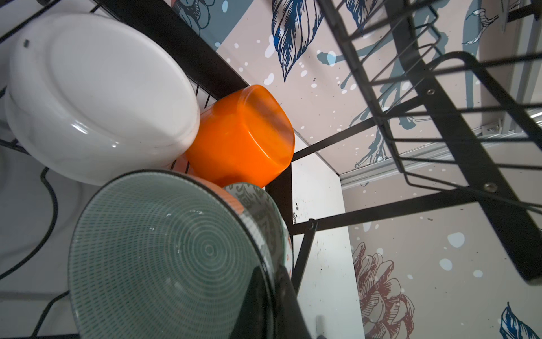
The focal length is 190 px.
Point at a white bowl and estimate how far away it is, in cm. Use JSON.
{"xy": [102, 111], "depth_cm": 11.2}
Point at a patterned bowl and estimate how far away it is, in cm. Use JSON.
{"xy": [170, 266], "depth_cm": 13.1}
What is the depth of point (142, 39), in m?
0.144
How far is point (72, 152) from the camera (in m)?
0.111
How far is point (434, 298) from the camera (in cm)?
44.2
